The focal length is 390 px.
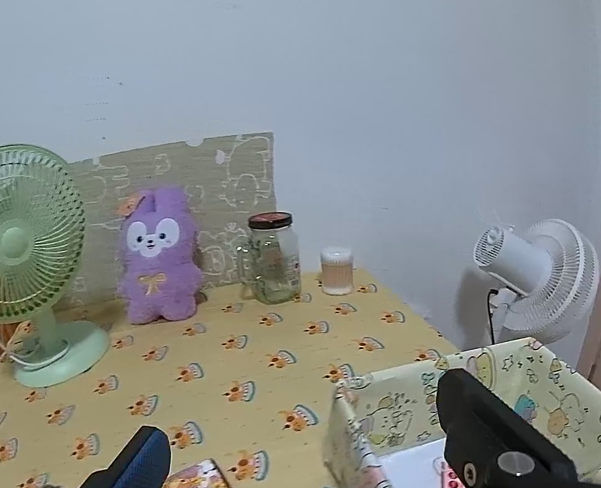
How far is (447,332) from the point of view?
36.08 inches

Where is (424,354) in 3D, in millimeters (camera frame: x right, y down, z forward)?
(158, 138, 455)

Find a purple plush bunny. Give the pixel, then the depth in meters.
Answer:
[161, 259], 0.583 meters

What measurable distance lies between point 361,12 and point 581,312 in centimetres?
73.2

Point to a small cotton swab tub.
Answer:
[337, 271]

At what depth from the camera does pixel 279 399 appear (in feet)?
1.292

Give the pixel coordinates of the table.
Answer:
(261, 384)

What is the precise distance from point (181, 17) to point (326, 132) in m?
0.355

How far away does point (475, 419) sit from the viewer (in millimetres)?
75

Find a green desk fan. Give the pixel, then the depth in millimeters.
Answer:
(11, 259), 350 millimeters

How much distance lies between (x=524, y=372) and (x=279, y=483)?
0.799ft

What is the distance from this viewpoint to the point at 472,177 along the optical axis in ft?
2.674

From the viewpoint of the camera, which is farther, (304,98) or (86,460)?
(304,98)

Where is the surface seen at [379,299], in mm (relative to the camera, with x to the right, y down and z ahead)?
(132, 91, 627)

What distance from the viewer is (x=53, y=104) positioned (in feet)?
1.826

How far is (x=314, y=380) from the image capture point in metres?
0.422

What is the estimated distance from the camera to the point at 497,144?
80.9cm

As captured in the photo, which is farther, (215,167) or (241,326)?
(215,167)

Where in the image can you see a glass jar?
(273,259)

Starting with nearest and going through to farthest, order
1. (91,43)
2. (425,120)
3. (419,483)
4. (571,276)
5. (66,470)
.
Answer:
(419,483) → (66,470) → (91,43) → (571,276) → (425,120)

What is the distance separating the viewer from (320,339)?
511mm

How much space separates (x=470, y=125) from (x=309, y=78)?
0.377 metres
